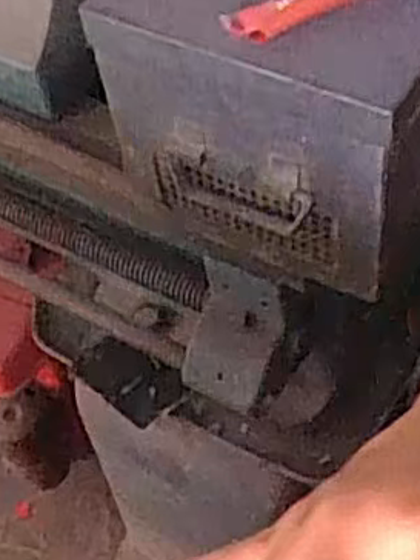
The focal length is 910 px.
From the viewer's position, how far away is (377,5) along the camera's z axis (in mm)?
580

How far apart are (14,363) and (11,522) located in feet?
1.180

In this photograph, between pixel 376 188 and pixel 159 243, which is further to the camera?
pixel 159 243

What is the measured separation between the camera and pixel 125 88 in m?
0.646

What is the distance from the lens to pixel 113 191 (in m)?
0.843

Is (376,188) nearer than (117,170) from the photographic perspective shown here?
Yes

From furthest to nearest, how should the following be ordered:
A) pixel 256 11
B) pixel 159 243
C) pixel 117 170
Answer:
1. pixel 159 243
2. pixel 117 170
3. pixel 256 11

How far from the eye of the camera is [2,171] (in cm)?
95.4

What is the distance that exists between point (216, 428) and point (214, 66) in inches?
17.91

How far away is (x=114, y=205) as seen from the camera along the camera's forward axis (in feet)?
2.897

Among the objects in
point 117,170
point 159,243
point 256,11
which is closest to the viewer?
point 256,11

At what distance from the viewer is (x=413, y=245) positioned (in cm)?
93.9

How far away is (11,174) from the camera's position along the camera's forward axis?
0.953 meters

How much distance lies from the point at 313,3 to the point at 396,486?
0.425m

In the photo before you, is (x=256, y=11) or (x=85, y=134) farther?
(x=85, y=134)

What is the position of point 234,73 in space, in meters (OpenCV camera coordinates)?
(0.016, -0.128, 0.575)

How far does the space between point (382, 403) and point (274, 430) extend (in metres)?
0.119

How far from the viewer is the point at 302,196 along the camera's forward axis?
629mm

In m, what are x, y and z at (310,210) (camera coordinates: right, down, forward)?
(0.070, -0.049, 0.635)

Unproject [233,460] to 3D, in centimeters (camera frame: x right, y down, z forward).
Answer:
(2.4, 18.6, 93.0)

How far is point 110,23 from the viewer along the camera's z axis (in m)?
0.603

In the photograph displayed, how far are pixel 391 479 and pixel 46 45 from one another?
2.107 ft

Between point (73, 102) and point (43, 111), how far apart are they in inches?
1.51
